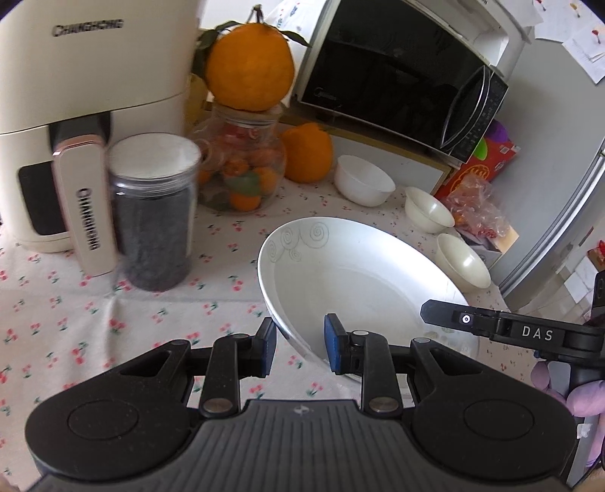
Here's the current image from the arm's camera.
distance camera the microwave at pixel (x=397, y=83)
Give it in millimetres. Number only.
407
Which is further off, the dark-filled jar at pixel (x=155, y=212) or point (x=389, y=144)?
point (x=389, y=144)
So how far is the microwave at pixel (x=397, y=83) from the snack bag at pixel (x=477, y=204)? Give it in millimetres. Number only.
512
How far apart are the dark-filled jar at pixel (x=155, y=212) and point (x=497, y=295) in real space, point to point? Give it in millimetres. Number only.
542
please estimate depth for the snack bag at pixel (x=477, y=204)
Give it in millimetres. Number only.
728
Which has more distance from the camera: the white plate at pixel (x=359, y=280) or point (x=538, y=251)?
point (x=538, y=251)
Is point (x=81, y=377) in excess of 320 mm from the lens? Yes or no?
No
